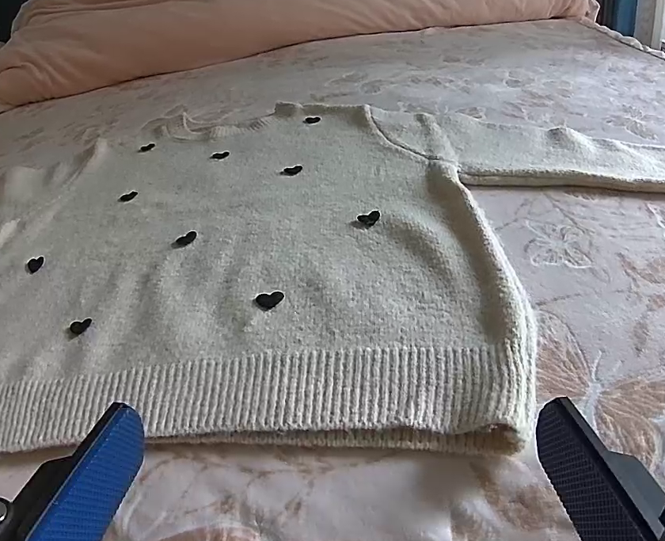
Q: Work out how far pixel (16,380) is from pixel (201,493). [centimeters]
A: Best guess: 17.2 centimeters.
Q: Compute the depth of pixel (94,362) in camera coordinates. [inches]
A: Pixel (94,362) sits about 12.2 inches away.
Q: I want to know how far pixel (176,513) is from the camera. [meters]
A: About 0.232 meters.
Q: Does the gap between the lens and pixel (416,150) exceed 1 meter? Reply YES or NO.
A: NO
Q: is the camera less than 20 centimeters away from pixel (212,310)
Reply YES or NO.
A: NO
